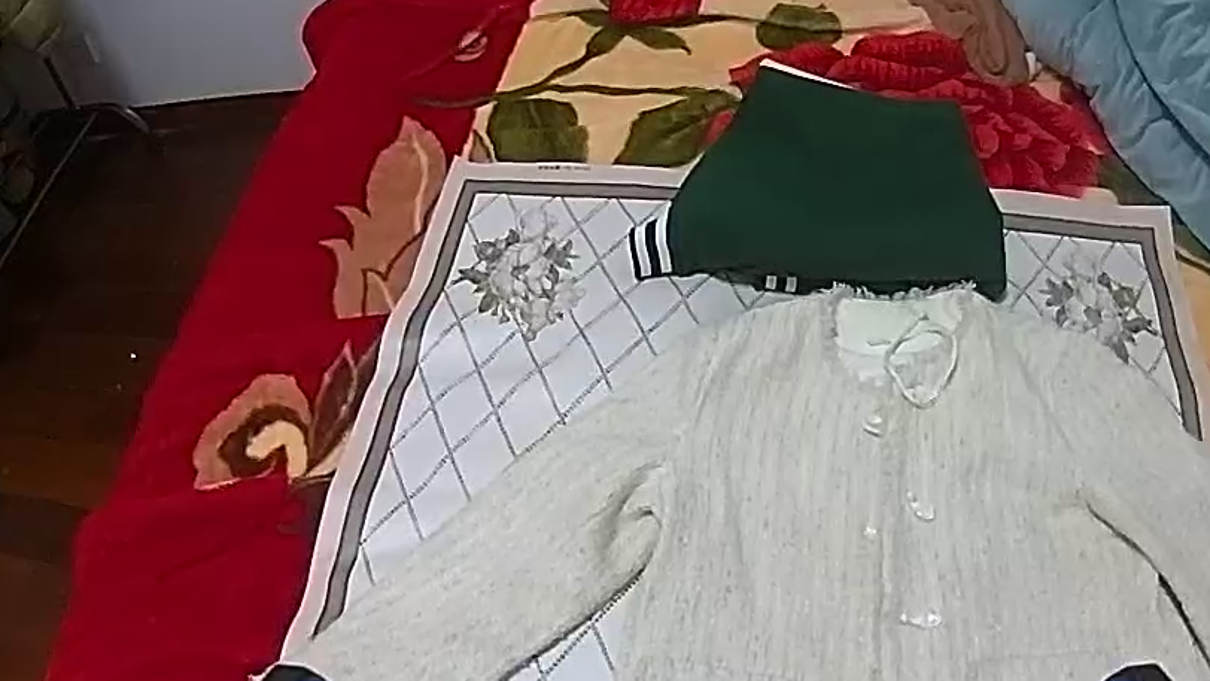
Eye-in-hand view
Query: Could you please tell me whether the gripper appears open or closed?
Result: The gripper appears open, with its dark tips far apart at the bottom edge.
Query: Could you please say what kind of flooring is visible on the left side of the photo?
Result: Dark wooden flooring
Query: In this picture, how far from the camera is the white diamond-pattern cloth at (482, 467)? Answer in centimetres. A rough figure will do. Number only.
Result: 73
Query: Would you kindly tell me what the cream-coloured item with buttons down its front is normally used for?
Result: Wearing on the upper body for warmth
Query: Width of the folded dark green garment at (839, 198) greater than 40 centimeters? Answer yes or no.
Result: no
